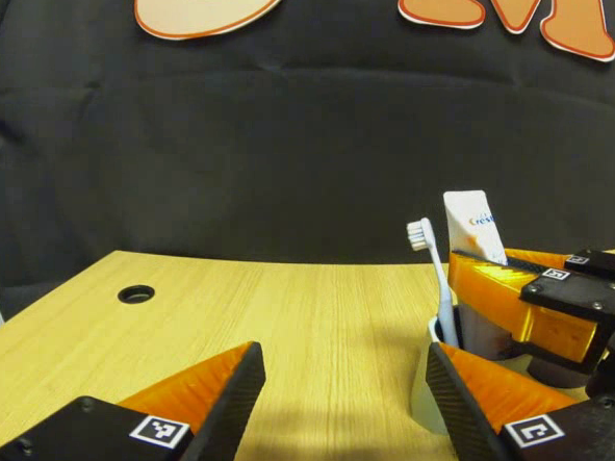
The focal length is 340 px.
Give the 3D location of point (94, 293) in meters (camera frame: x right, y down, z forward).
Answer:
(-0.313, 0.112, 0.409)

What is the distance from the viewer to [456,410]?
97 millimetres

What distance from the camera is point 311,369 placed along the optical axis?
29.6 cm

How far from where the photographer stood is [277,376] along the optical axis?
28.7 cm

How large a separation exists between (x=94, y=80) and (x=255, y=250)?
41.6 cm

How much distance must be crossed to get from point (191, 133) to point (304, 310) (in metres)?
0.31

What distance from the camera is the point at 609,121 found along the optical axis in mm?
370

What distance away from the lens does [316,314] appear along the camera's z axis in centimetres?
39.2

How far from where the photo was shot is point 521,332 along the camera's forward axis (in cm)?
13.6

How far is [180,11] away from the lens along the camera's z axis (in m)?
0.35

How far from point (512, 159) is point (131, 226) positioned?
62.1 centimetres

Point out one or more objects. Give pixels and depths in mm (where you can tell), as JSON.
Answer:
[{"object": "wooden desktop", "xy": [296, 321], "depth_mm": 378}, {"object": "white toothbrush", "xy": [445, 308], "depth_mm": 218}, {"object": "white toothpaste tube", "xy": [472, 222]}, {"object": "white cup", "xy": [420, 392]}]

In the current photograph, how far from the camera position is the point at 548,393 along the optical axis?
81 millimetres

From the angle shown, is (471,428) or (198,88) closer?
(471,428)

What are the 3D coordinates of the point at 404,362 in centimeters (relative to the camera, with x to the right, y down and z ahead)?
(9.3, 15.2, 29.9)

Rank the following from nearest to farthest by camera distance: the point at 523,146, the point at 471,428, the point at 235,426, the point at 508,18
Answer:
the point at 471,428 < the point at 235,426 < the point at 508,18 < the point at 523,146

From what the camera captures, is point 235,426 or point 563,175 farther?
point 563,175

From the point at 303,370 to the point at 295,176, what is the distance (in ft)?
0.95
